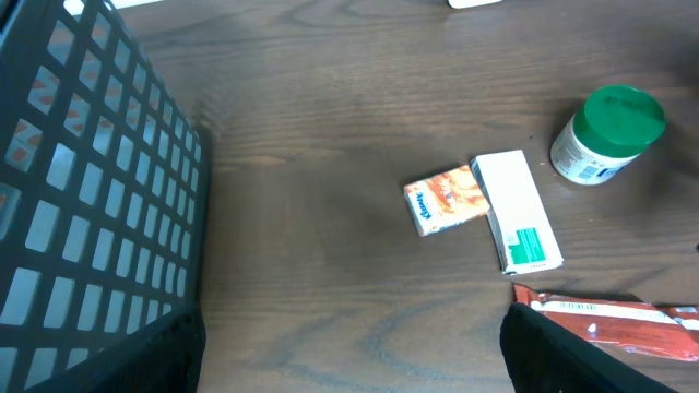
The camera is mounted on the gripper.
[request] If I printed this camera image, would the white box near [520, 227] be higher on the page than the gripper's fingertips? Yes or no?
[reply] Yes.
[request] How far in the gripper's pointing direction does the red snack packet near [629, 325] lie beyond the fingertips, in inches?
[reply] 6.5 in.
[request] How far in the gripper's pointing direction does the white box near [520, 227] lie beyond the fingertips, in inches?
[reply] 8.9 in.
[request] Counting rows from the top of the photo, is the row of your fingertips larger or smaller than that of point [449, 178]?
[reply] Larger.
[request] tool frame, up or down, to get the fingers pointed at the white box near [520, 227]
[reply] Down.
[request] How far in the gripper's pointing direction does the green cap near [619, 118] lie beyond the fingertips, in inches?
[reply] 9.6 in.
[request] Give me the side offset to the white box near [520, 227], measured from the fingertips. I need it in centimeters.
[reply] 16.5 cm right.
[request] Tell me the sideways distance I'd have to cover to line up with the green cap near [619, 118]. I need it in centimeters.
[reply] 23.9 cm right.
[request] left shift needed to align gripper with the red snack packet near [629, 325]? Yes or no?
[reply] No.
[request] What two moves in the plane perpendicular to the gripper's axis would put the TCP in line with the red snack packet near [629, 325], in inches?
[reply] 9.9 in right, 6.8 in down.
